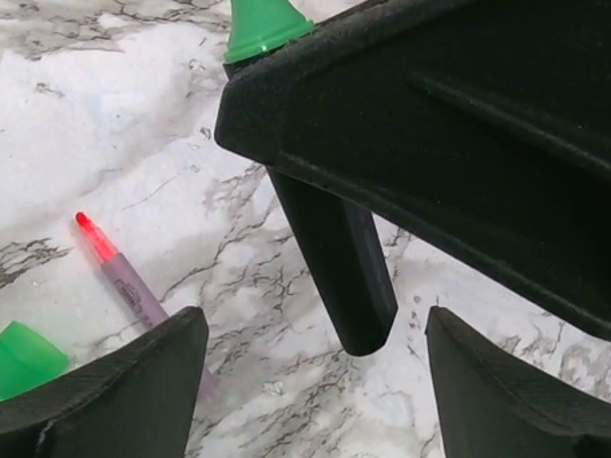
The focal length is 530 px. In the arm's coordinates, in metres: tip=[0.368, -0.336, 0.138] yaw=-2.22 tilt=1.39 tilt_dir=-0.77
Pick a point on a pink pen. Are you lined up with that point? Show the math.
Pink pen: pixel (119, 273)
Going straight down, the gripper lands at: (316, 319)
Error right in the picture ≈ -0.038 m
Error up in the picture ≈ 0.048 m
Picture right, in the arm's axes = (cos(yaw), sin(yaw)) = (cos(-2.22), sin(-2.22)) = (-0.605, -0.797)
Picture up, in the arm's axes = (-sin(yaw), cos(yaw)) = (0.797, -0.605)
Move = error right × picture right + error up × picture up = -0.038 × (-0.605, -0.797) + 0.048 × (0.797, -0.605) = (0.061, 0.001) m
Goal = tip + move = (0.368, -0.336) + (0.061, 0.001) = (0.429, -0.335) m
Distance to move = √(0.061² + 0.001²) = 0.061 m
Lined up (within 0.02 m)? 0.061 ≥ 0.02, so no
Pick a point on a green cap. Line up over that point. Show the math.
Green cap: pixel (19, 361)
Going straight down, the gripper lands at: (316, 319)
Error right in the picture ≈ -0.067 m
Error up in the picture ≈ 0.002 m
Picture right, in the arm's axes = (cos(yaw), sin(yaw)) = (cos(-2.22), sin(-2.22)) = (-0.605, -0.797)
Picture up, in the arm's axes = (-sin(yaw), cos(yaw)) = (0.797, -0.605)
Move = error right × picture right + error up × picture up = -0.067 × (-0.605, -0.797) + 0.002 × (0.797, -0.605) = (0.042, 0.052) m
Goal = tip + move = (0.368, -0.336) + (0.042, 0.052) = (0.410, -0.284) m
Distance to move = √(0.042² + 0.052²) = 0.067 m
Lined up to begin with (within 0.02 m)? 0.067 ≥ 0.02, so no
